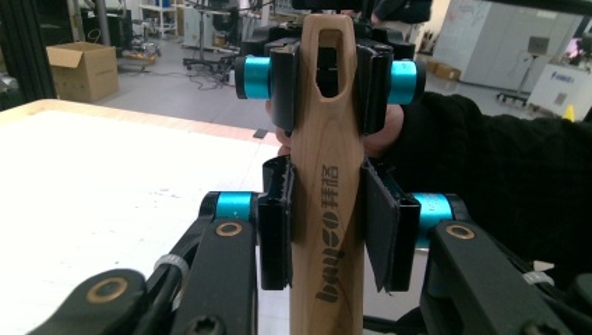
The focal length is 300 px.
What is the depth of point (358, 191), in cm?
8.5
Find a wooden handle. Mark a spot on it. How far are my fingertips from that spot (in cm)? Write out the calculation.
Where the fingertips would meet: at (322, 187), depth ≈ 11.4 cm
Wooden handle: at (327, 148), depth ≈ 8.3 cm
Ahead = object depth − fingertip depth = 8.3 − 11.4 = -3.1 cm
Right of the fingertips ≈ -0.1 cm
Down from the fingertips ≈ -1.3 cm
Distance = √(ahead² + right² + down²) = √((-3.1)² + (-0.1)² + (-1.3)²) = 3.4 cm
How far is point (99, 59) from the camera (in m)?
2.272
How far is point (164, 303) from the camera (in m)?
0.058
